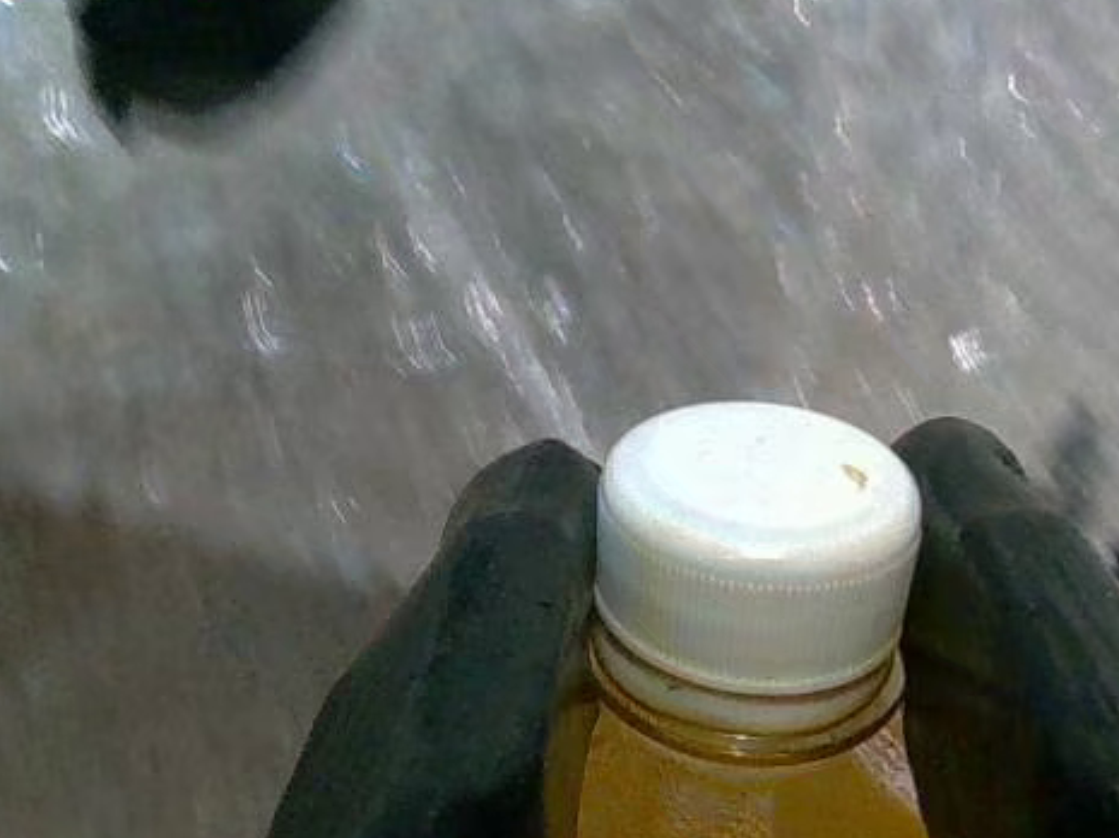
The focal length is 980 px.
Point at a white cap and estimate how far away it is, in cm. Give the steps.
Pixel: (759, 523)
Opposite edges: (598, 549), (915, 549)
Size in the image = 915 - 598 = 317 px
True size: about 2.5 cm
Distance = focal length * true size / size in the image = 980 * 2.5 / 317 = 7.7 cm
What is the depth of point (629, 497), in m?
0.077
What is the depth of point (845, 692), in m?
0.076
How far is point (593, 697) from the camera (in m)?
0.076
